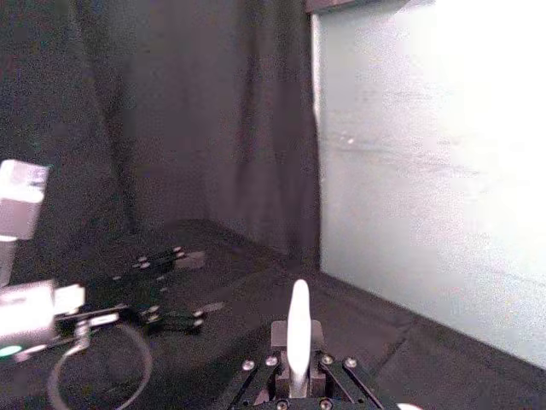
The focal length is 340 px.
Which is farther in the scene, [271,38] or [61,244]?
[271,38]

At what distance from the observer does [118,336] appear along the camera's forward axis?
17.81 inches

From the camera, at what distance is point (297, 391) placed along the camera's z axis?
0.13 metres

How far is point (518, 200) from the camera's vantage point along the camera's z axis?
0.60 metres

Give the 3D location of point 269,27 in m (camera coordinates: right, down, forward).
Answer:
(-0.007, -0.405, 0.762)

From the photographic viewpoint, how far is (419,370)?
37.7 cm

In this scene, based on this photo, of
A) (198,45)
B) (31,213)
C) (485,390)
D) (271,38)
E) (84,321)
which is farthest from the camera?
(271,38)

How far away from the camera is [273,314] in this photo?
482mm

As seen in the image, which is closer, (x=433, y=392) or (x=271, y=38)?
(x=433, y=392)

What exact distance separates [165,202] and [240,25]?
1.441 ft

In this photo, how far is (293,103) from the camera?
2.701 feet

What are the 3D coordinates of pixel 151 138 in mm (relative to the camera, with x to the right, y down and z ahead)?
(-268, -148, 743)

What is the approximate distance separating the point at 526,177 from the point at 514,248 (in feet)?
0.45

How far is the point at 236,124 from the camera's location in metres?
0.81

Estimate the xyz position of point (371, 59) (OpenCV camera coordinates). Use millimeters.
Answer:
(217, -319, 730)

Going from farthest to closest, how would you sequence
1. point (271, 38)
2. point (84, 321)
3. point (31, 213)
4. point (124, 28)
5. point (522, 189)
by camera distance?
point (271, 38)
point (124, 28)
point (522, 189)
point (84, 321)
point (31, 213)

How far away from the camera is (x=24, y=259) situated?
26.26 inches

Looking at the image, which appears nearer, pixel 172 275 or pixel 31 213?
pixel 31 213

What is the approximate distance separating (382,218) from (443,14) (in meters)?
0.43

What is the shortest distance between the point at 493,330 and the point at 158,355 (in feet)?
2.17

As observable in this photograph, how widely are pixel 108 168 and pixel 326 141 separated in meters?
0.52

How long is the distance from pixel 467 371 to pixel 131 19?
2.597 feet

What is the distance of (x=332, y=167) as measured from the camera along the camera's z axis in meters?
0.88
